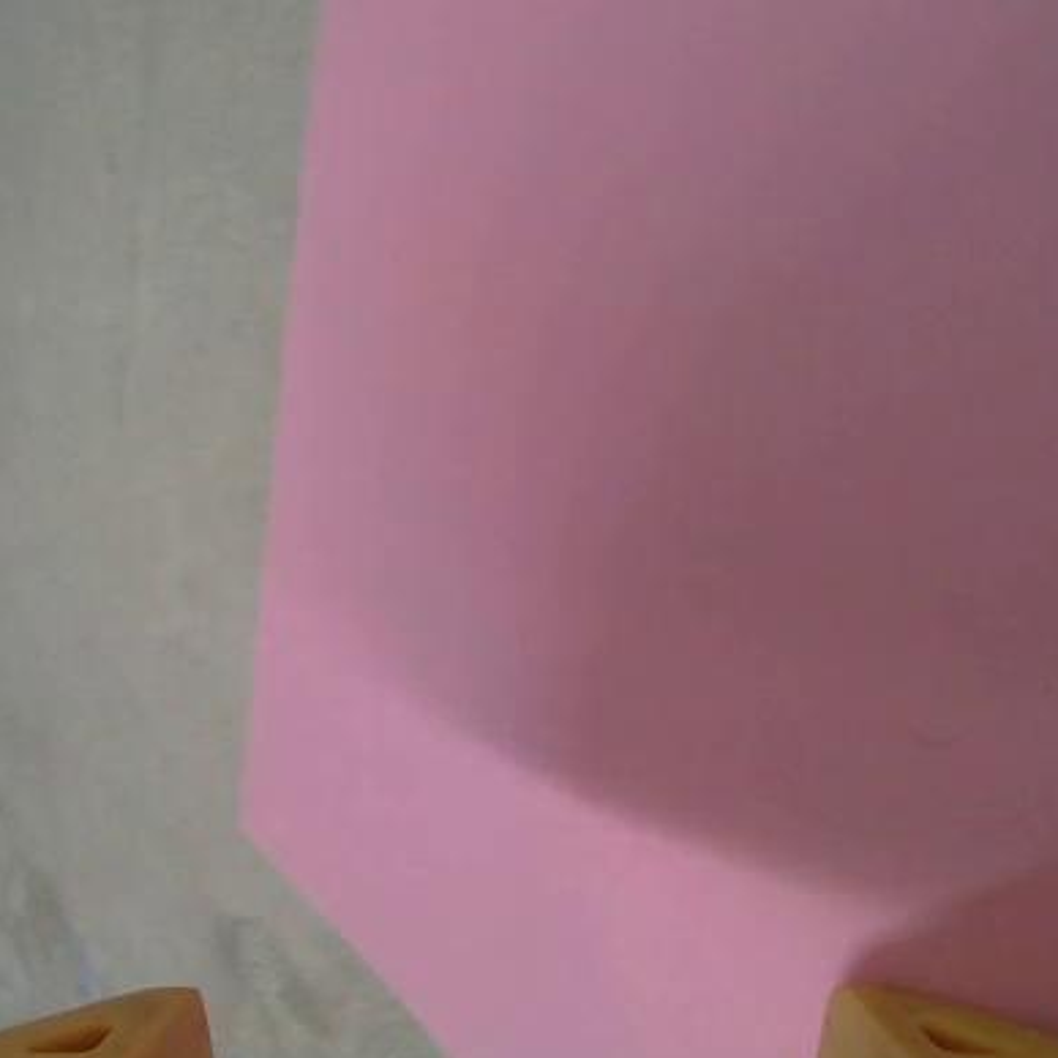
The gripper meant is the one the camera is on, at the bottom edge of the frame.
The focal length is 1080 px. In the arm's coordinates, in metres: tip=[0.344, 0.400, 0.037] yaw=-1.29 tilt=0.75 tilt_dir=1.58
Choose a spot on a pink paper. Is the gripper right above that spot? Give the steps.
Pink paper: at (833, 478)
Going straight down, the gripper lands at: (664, 935)
Offset right in the image ≈ 0.015 m
Offset up in the image ≈ 0.048 m
Image right, in the arm's axes = (cos(yaw), sin(yaw)) = (cos(-1.29), sin(-1.29)) = (0.277, -0.961)
Image up, in the arm's axes = (-sin(yaw), cos(yaw)) = (0.961, 0.277)
Move = offset right × image right + offset up × image up = 0.015 × (0.277, -0.961) + 0.048 × (0.961, 0.277) = (0.050, -0.001) m
Goal = tip + move = (0.344, 0.400) + (0.050, -0.001) = (0.394, 0.399) m
Length of the move = √(0.050² + (-0.001)²) = 0.050 m
Lined up (within 0.02 m)? 0.050 ≥ 0.02, so no
